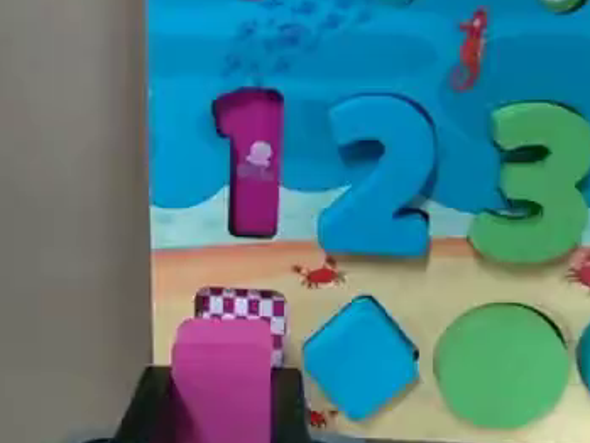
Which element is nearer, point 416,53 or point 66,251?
point 416,53

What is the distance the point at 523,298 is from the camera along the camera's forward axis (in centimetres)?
16.9

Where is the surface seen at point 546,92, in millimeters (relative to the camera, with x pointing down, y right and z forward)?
(-29, 57, 150)

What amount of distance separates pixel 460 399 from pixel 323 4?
107 mm

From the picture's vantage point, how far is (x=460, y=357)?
172mm

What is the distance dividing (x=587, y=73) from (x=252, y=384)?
10.2cm

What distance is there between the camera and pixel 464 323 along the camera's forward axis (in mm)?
170

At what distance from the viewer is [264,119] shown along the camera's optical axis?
154 millimetres

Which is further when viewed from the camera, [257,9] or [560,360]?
[560,360]

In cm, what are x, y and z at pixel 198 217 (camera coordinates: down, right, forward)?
(-0.1, -2.4, 16.2)

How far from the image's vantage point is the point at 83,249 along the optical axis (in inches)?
6.79

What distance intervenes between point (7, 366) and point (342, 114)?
0.120m

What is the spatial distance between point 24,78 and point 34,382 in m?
0.088

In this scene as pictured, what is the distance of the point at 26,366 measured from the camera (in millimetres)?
186

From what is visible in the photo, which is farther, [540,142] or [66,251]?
[66,251]

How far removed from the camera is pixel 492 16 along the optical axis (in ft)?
0.473

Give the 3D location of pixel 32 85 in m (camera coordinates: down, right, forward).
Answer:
(-0.034, -0.065, 0.157)

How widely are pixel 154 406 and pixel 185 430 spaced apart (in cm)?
1.8

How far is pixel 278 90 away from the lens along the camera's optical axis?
151mm

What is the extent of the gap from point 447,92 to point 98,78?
0.271 feet

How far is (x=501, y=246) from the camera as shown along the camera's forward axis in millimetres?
161
